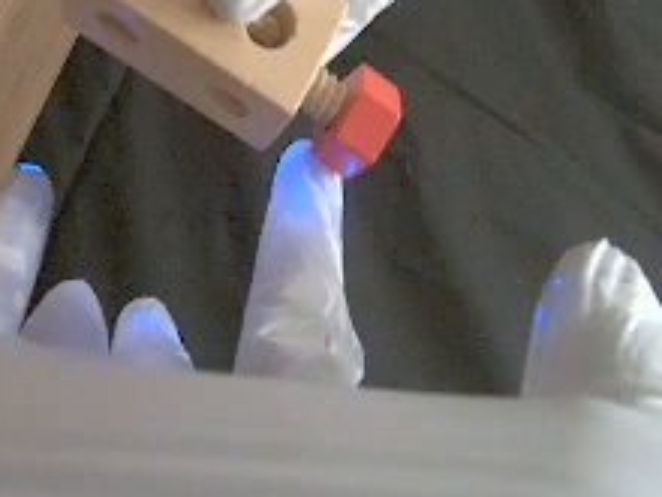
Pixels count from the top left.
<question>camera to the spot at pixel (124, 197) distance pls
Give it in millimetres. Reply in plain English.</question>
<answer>That's 593 millimeters.</answer>
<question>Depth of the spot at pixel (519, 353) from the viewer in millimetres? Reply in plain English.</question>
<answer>Estimated at 692 millimeters.</answer>
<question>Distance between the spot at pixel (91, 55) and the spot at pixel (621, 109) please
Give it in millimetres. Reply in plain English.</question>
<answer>It comes to 543 millimeters.</answer>
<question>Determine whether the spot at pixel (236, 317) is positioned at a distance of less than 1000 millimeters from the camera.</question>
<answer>Yes</answer>
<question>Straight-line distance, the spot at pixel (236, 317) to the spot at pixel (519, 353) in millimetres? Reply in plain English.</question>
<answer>Somewhere around 285 millimeters.</answer>
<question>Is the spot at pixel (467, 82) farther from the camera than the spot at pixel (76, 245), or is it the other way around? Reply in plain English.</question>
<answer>Looks like the spot at pixel (467, 82).</answer>
